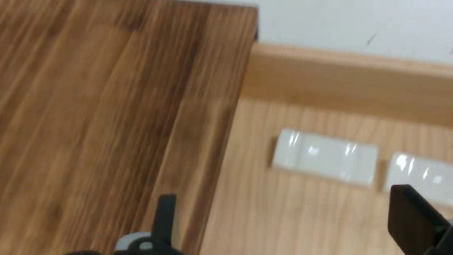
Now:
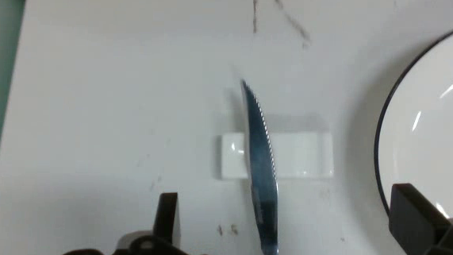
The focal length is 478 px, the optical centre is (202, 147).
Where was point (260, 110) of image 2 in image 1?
out of view
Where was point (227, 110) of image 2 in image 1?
out of view
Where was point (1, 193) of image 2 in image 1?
out of view
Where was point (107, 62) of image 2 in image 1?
out of view
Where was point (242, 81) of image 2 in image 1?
out of view
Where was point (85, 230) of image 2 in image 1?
out of view
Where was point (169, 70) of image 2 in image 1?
out of view
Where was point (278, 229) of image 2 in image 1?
out of view
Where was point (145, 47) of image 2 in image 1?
out of view
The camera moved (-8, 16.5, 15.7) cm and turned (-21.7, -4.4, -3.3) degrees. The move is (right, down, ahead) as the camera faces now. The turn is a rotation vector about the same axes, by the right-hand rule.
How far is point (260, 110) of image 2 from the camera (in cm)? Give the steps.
Match in image 1: out of view, so can't triangulate
Depth by eye: about 32.2 cm
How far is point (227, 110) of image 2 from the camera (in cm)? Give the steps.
Match in image 1: out of view, so can't triangulate
Depth by eye: about 33.7 cm
